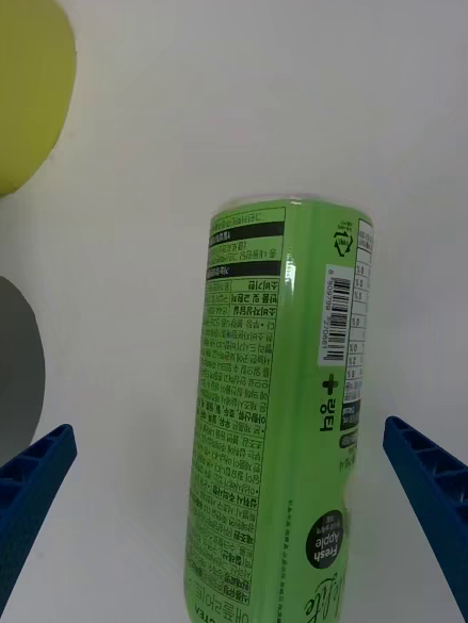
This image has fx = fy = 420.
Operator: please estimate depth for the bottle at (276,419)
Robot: 5 in
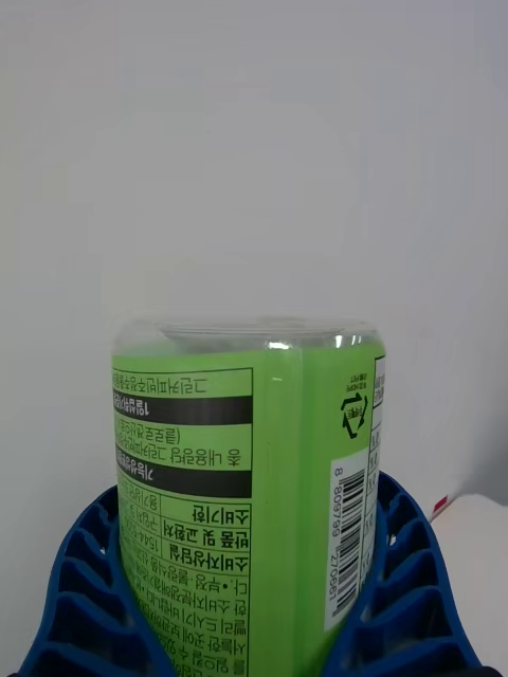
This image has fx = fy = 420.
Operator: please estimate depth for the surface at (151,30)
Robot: 9 in
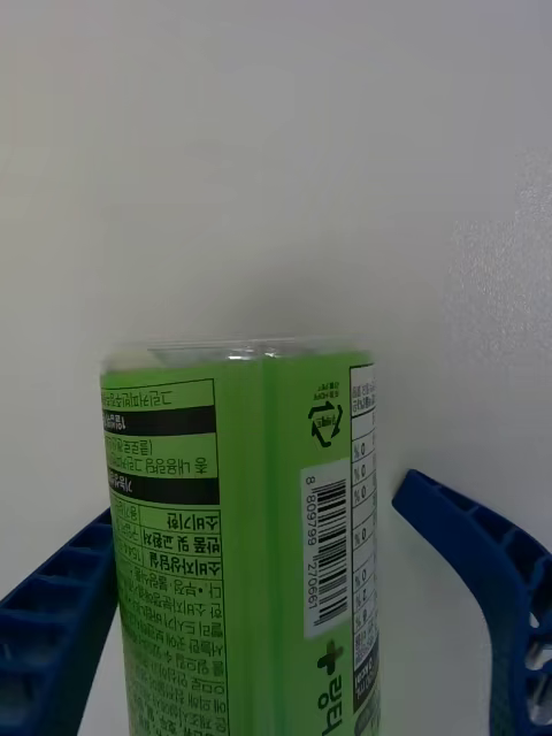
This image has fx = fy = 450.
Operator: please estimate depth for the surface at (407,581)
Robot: 5 in
